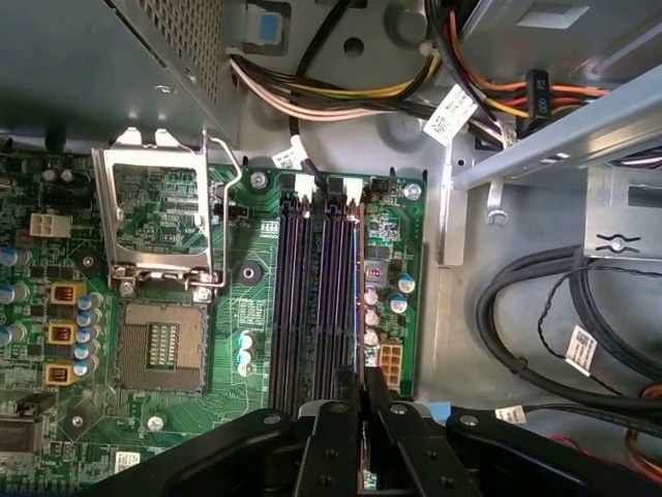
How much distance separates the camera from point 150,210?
19.0cm

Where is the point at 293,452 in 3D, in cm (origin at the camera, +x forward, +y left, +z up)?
(10.0, 0.9, -4.9)

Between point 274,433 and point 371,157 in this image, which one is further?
point 371,157

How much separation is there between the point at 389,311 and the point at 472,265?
5.2cm

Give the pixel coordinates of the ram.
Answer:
[359,300]

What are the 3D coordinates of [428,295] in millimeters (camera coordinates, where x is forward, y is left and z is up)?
(204, -48, -21)

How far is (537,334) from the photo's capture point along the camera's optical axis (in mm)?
209

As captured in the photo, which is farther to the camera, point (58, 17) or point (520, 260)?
point (520, 260)

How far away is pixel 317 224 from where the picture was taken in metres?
0.187

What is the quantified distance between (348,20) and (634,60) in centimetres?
12.6

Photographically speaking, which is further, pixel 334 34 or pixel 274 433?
pixel 334 34

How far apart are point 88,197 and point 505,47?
19.1 centimetres

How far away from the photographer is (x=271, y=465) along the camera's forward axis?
0.318ft

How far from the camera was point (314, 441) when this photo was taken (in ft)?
0.310

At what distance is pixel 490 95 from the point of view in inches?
6.67

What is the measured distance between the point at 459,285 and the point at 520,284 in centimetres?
3.2

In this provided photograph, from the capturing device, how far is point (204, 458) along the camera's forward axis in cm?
8.5

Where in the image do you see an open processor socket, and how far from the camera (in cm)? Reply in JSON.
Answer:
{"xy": [160, 353], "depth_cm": 19.0}

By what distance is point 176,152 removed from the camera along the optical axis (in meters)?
0.165
